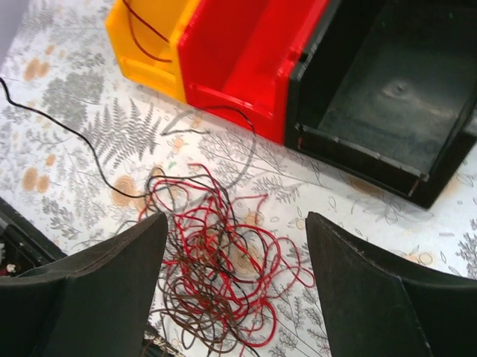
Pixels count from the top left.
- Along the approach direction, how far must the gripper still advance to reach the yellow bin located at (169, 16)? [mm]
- 320 millimeters
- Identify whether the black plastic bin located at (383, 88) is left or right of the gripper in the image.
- right
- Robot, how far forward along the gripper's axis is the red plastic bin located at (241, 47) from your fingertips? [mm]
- 240 millimeters
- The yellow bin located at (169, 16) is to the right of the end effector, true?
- no
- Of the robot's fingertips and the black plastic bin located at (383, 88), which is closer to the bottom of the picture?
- the robot's fingertips
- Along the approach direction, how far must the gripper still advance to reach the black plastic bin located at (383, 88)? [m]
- 0.144 meters
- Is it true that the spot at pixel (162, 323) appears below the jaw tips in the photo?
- yes
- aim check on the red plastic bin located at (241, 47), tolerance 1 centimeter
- no
